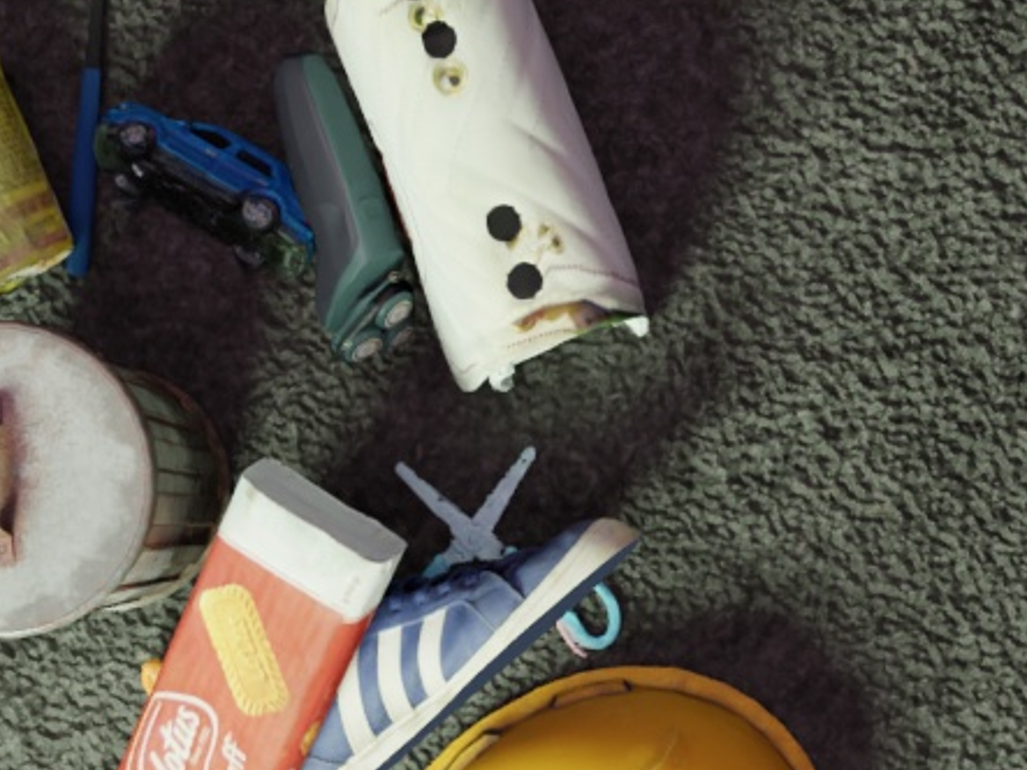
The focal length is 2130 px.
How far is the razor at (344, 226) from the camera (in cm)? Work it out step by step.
Edges: (314, 54), (377, 355)
Real span across the view ≈ 14.3 cm
Span in the image = √((377 - 314)² + (355 - 54)²) = 308 px
Depth = focal length × real span / span in the image = 2130 × 14.3 / 308 = 98.9 cm
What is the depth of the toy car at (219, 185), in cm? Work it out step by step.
Edges: (102, 117), (314, 242)
Real span across the view ≈ 11.9 cm
Span in the image = √((314 - 102)² + (242 - 117)²) = 246 px
Depth = focal length × real span / span in the image = 2130 × 11.9 / 246 = 103.0 cm
